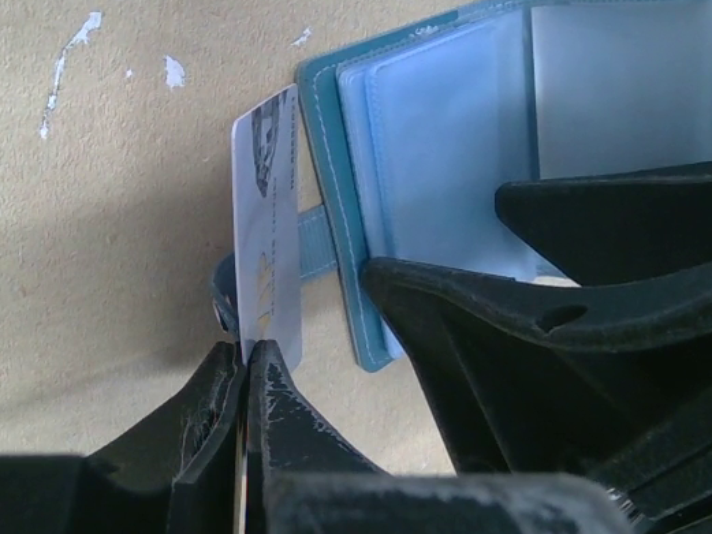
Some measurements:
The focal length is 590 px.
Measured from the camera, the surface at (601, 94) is 18.4cm away.
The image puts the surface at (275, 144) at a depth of 14.0cm.
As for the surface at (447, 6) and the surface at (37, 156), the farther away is the surface at (447, 6).
